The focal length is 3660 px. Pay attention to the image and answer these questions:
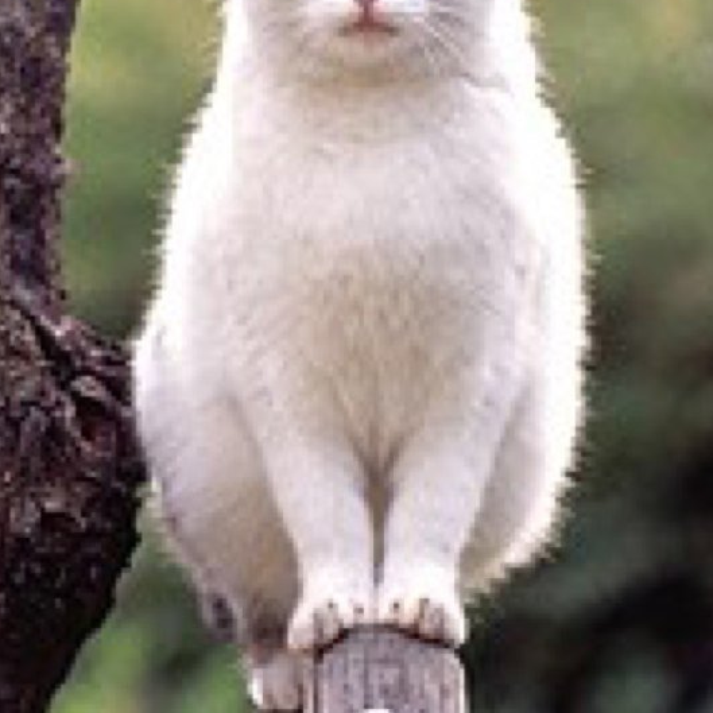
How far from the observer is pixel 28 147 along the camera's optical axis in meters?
2.56

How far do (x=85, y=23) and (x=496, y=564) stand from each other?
154 inches

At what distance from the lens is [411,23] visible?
2.45 m

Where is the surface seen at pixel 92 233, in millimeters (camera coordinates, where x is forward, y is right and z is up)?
(6346, -456, 211)

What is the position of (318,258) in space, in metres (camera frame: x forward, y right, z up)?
(2.42, -0.02, 0.06)

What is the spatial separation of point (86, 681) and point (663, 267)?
121 cm

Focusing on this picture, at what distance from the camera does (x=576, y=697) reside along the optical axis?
6.32 m

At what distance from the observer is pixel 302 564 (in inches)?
97.3

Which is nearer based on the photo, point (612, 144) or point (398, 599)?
point (398, 599)

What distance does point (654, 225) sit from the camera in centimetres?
620

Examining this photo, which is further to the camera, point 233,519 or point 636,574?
point 636,574

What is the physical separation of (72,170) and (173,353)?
194 mm

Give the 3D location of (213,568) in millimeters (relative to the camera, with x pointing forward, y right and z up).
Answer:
(2656, -104, -154)

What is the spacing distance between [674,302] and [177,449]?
3.71 metres

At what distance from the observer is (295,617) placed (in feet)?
7.96

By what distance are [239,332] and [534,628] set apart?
152 inches

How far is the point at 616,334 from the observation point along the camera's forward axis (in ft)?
20.7

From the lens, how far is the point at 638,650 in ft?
20.5

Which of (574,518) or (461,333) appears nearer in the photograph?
(461,333)

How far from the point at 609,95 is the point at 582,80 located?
0.05m

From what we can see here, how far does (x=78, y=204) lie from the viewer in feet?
20.9
